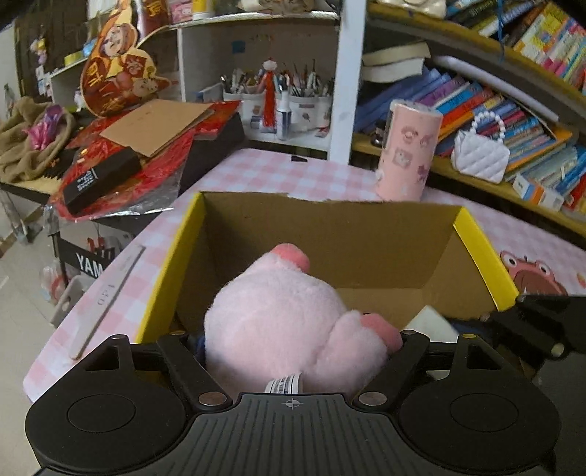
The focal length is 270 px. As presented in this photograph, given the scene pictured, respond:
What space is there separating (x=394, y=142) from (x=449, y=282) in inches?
9.23

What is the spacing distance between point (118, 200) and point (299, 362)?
0.430 m

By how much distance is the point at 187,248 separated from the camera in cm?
18.5

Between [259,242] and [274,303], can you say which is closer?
[274,303]

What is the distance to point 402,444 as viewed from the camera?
4.3 centimetres

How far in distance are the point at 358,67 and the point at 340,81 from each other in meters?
0.044

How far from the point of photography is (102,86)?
480mm

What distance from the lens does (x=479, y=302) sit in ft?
0.610

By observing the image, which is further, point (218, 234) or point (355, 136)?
point (355, 136)

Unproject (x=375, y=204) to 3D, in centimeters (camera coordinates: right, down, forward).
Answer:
(6.9, -4.1, 22.2)

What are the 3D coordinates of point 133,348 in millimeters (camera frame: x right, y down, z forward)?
(-59, 35, 84)

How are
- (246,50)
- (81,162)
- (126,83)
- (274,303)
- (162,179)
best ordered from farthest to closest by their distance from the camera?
(246,50) → (126,83) → (81,162) → (162,179) → (274,303)

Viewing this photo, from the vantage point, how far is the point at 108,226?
0.375m

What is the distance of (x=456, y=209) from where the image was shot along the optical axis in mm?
221

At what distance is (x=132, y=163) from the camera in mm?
405

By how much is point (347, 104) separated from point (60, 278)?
1393 millimetres

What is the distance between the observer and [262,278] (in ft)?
0.356
